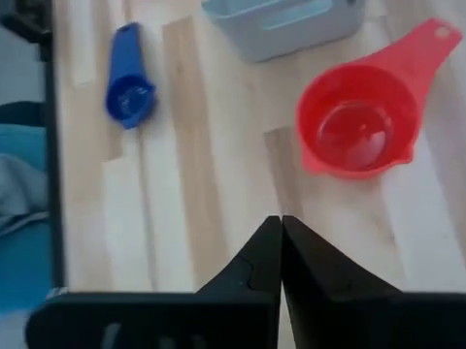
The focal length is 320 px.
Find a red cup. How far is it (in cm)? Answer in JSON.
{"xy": [360, 107], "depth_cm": 26.7}
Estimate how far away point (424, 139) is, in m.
0.260
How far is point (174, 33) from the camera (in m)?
0.342
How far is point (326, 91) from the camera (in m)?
0.252
